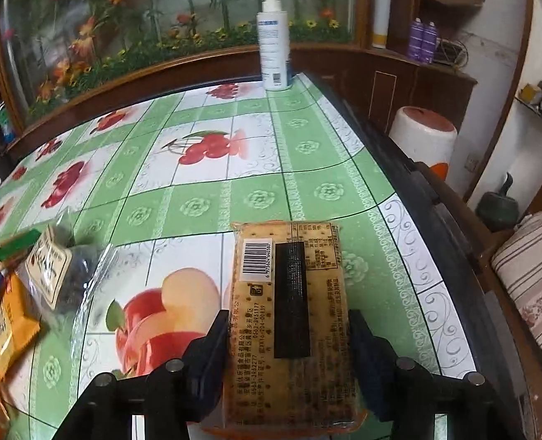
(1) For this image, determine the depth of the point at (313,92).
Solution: It's about 318 millimetres away.
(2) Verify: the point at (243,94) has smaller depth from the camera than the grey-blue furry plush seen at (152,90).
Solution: I can't tell, because I don't see any grey-blue furry plush.
